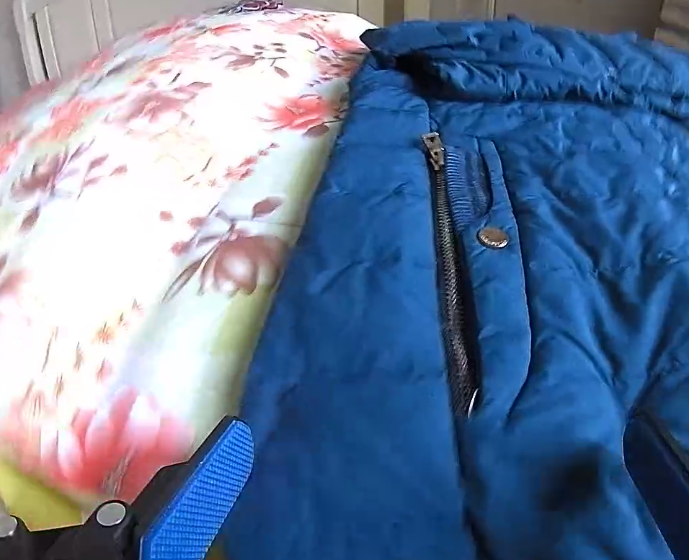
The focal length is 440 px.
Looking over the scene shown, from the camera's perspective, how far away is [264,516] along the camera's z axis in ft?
0.340

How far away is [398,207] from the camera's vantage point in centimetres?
20.2

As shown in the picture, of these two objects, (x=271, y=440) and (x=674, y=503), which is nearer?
(x=674, y=503)

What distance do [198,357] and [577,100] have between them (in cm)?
30.9

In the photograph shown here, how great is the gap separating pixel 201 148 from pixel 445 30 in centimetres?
23.8

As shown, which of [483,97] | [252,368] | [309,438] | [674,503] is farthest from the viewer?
[483,97]

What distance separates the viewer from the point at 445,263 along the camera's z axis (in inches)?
6.72

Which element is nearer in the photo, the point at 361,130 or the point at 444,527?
the point at 444,527

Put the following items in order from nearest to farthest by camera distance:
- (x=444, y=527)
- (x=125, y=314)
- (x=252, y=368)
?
(x=444, y=527)
(x=252, y=368)
(x=125, y=314)

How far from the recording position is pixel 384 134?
0.256 m

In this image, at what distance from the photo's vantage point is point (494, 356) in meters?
0.132

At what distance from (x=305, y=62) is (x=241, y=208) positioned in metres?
0.259

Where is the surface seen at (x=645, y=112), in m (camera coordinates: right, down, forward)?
(0.225, -0.136, 0.270)

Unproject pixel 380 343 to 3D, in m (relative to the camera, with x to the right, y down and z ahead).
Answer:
(0.012, 0.020, 0.142)

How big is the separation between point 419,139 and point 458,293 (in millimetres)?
128

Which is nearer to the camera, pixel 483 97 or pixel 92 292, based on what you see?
pixel 92 292

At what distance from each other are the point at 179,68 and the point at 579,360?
0.388 m

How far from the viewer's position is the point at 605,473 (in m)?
0.094

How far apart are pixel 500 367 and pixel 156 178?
0.742 feet

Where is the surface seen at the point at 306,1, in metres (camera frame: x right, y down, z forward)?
(-0.148, -0.793, 1.101)

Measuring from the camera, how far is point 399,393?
127mm

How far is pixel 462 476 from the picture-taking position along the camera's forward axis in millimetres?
105

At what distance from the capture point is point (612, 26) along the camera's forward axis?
0.965 metres
